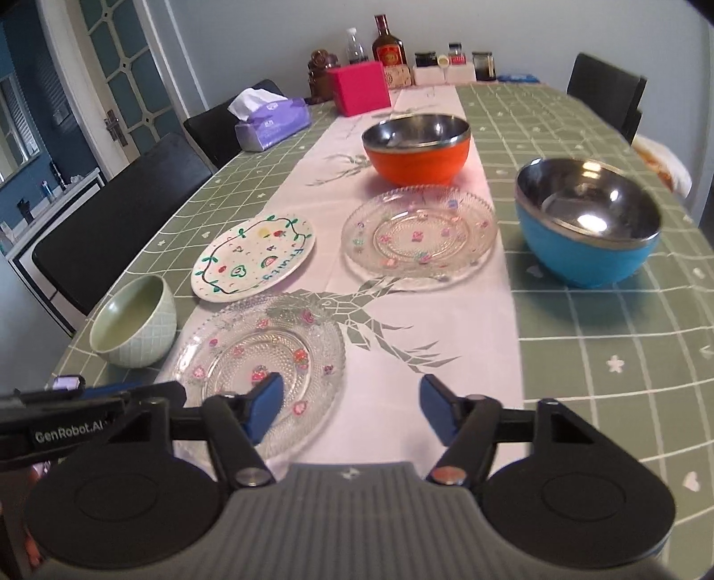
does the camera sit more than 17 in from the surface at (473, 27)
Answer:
yes
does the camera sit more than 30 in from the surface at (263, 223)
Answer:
no
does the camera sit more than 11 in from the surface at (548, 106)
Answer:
yes
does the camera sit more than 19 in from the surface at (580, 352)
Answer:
no
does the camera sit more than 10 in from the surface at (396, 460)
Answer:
no
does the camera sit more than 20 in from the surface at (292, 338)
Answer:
no
